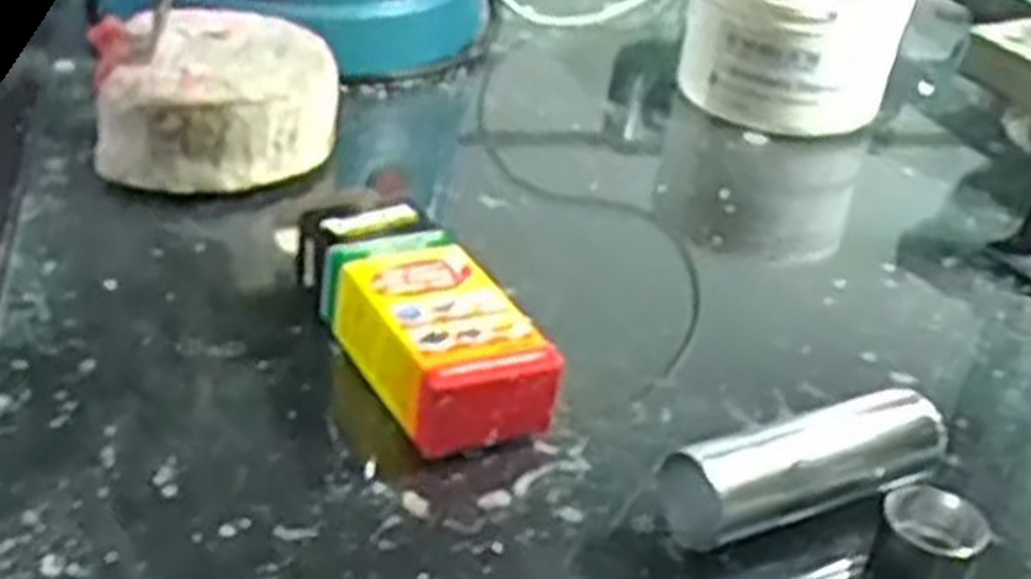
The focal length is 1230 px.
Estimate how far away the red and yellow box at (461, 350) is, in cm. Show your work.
Edge pixels: (378, 253), (518, 439)
True span ≈ 6.7 cm
Span in pixels = √((518 - 378)² + (439 - 253)²) = 233 px
Distance from the camera = focal length · true span / span in pixels = 1230 · 6.7 / 233 = 35.4 cm
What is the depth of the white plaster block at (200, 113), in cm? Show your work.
Edge pixels: (95, 102), (339, 102)
True span ≈ 9.1 cm
Span in pixels = 339 - 95 = 244 px
Distance from the camera = focal length · true span / span in pixels = 1230 · 9.1 / 244 = 45.9 cm
